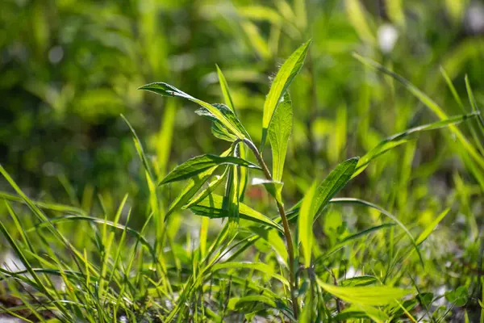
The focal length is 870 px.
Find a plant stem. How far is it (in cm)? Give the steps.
Pixel: (285, 226)
Endpoints: (248, 139), (296, 318)
Span in pixels = sqrt((296 - 248)**2 + (318 - 139)**2) = 185 px
Physical span ~ 11.8 cm
Depth = focal length * physical span / span in pixels = 870 * 11.8 / 185 = 55.5 cm
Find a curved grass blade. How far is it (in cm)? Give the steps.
Pixel: (406, 139)
Endpoints: (352, 176), (475, 113)
Span in pixels = sqrt((475 - 352)**2 + (176 - 113)**2) = 138 px
Physical span ~ 9.3 cm
Depth = focal length * physical span / span in pixels = 870 * 9.3 / 138 = 58.6 cm
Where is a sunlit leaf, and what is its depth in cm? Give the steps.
Pixel: (282, 85)
Endpoints: (261, 145), (308, 40)
Span in pixels = sqrt((308 - 261)**2 + (145 - 40)**2) = 115 px
Physical span ~ 7.4 cm
Depth = focal length * physical span / span in pixels = 870 * 7.4 / 115 = 56.0 cm
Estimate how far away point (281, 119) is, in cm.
56.8
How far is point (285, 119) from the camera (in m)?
0.568
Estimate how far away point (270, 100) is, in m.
0.562
